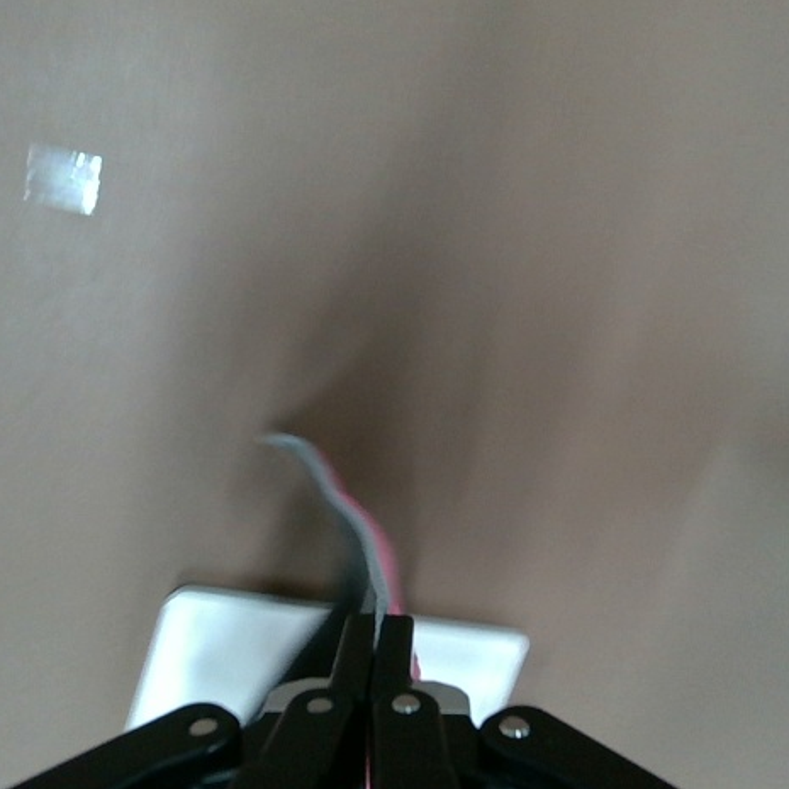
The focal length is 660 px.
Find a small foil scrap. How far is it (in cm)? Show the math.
Location: (61, 175)
Opposite edges: (56, 207), (68, 150)
Apparent size = √((68 − 56)² + (207 − 150)²) = 58 px
Physical size ≈ 2.7 cm
Depth = focal length × physical size ÷ apparent size = 660 × 2.7 ÷ 58 = 30.7 cm
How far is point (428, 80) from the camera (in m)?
0.35
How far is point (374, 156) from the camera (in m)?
0.35
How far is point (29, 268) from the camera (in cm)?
31.5
